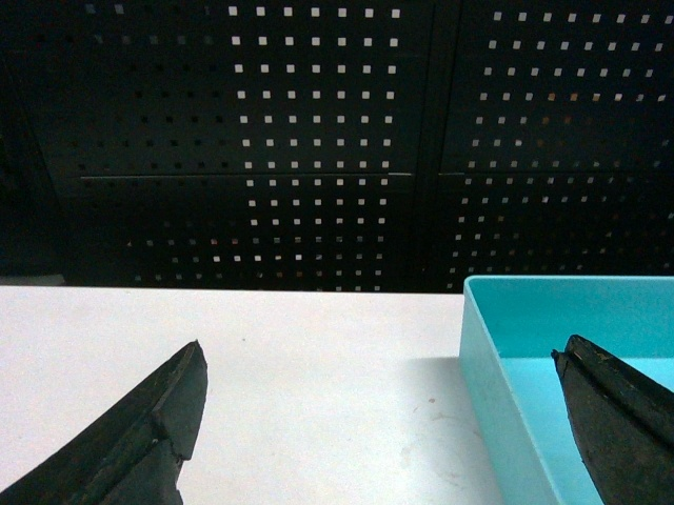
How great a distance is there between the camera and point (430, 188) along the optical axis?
0.743 metres

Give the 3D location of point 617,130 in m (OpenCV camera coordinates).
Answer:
(0.457, -0.223, 0.714)

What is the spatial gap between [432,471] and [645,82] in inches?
27.57

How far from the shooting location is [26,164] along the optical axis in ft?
2.248

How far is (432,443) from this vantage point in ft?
1.149

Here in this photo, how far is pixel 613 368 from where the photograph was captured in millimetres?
85

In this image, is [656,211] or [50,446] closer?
[50,446]

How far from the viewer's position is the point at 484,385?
1.072 ft

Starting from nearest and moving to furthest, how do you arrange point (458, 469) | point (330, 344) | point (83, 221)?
point (458, 469) → point (330, 344) → point (83, 221)

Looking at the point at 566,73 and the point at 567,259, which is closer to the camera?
the point at 566,73

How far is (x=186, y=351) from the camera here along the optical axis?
3.65 inches

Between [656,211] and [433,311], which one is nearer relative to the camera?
[433,311]

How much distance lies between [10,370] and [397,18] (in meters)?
0.636

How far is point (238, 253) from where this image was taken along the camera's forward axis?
2.582 ft

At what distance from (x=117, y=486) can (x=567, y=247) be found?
896 millimetres

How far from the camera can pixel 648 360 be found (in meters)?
0.439

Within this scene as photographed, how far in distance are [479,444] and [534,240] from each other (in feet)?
1.858

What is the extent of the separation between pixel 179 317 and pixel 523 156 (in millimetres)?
601

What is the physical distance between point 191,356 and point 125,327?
1.445 feet

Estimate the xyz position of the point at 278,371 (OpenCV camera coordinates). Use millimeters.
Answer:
(-67, 107, 416)

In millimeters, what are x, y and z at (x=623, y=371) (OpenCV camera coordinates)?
(55, 22, 84)

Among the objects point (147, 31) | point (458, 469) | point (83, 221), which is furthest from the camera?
point (83, 221)

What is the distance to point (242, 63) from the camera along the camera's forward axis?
624mm
